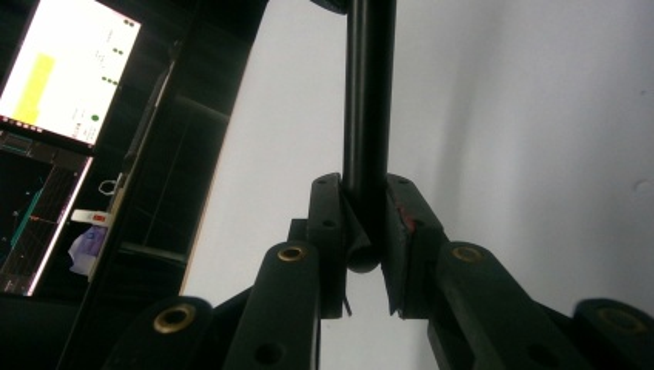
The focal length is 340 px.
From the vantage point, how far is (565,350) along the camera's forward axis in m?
0.047

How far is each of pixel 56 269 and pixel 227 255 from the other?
1.350 m

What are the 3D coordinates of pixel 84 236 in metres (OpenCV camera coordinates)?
(-0.784, 0.168, 1.072)

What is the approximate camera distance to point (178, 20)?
158.1 cm

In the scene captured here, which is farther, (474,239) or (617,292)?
(474,239)

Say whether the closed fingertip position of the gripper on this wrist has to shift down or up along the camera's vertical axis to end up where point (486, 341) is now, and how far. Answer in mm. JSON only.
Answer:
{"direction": "down", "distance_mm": 17}

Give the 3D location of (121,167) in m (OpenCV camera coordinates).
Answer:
(-0.919, -0.079, 1.486)

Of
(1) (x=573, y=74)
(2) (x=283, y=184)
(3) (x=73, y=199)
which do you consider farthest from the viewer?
(3) (x=73, y=199)

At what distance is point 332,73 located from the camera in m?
0.265

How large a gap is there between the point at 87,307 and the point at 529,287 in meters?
1.125

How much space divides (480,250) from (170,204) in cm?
171.1

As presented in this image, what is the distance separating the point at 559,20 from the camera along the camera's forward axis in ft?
0.411

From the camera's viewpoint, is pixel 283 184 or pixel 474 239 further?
pixel 283 184

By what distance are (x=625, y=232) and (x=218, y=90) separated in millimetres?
1978

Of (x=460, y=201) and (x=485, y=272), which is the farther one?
(x=460, y=201)

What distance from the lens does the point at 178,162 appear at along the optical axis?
5.360ft

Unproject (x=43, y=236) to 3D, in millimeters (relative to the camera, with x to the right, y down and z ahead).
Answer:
(-1086, 199, 1273)

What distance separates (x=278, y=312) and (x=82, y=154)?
1690 mm

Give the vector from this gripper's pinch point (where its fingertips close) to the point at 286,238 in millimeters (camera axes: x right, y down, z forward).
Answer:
(-40, 32, 129)

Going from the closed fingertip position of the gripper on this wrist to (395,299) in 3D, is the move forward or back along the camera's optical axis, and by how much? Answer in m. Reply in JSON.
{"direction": "back", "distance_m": 0.029}

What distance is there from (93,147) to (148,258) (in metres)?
0.539

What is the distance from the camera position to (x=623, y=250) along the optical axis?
0.089 metres

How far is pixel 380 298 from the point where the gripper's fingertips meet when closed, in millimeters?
62

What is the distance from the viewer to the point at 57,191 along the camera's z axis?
132.7cm

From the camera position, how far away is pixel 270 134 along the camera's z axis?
335 millimetres

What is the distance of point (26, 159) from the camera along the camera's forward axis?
1.292 meters

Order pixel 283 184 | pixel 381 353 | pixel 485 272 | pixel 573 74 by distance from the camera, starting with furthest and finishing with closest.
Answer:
pixel 283 184 → pixel 381 353 → pixel 573 74 → pixel 485 272
